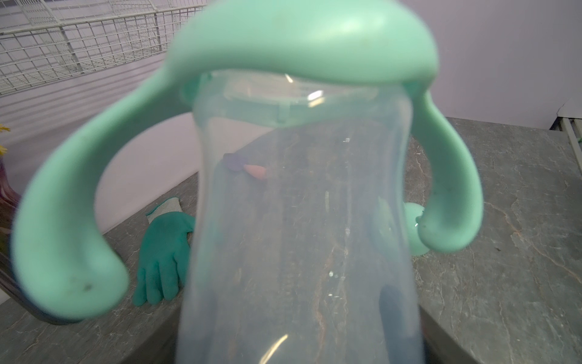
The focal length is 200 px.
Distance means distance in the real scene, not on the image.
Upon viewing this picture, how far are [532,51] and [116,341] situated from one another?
0.90 metres

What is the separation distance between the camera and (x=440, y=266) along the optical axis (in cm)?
27.7

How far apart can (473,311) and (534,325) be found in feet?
0.18

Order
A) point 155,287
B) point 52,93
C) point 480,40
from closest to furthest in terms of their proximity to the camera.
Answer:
point 155,287
point 52,93
point 480,40

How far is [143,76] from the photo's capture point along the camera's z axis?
0.43 m

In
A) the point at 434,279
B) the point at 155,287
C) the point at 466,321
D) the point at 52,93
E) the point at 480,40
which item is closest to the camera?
the point at 466,321

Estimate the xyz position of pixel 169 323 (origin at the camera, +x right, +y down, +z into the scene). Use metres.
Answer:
(-0.039, 0.042, 0.064)

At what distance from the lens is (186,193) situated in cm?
47.2

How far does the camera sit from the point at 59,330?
0.28 meters

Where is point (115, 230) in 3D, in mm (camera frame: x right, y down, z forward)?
(-364, 97, 416)

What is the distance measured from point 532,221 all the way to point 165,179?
0.71 metres

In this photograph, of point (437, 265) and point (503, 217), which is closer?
point (437, 265)

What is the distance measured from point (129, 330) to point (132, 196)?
0.962ft

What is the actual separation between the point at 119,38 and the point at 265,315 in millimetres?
392

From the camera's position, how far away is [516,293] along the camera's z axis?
242mm

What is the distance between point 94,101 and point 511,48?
0.88m

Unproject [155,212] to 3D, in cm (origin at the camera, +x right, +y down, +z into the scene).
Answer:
(-28.7, 6.4, 42.2)

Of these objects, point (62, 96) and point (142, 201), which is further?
point (142, 201)

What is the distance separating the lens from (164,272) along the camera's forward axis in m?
0.31

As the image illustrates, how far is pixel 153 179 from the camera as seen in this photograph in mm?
494

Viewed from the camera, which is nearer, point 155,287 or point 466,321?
point 466,321

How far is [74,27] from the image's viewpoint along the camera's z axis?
0.775ft

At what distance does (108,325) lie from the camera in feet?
0.92
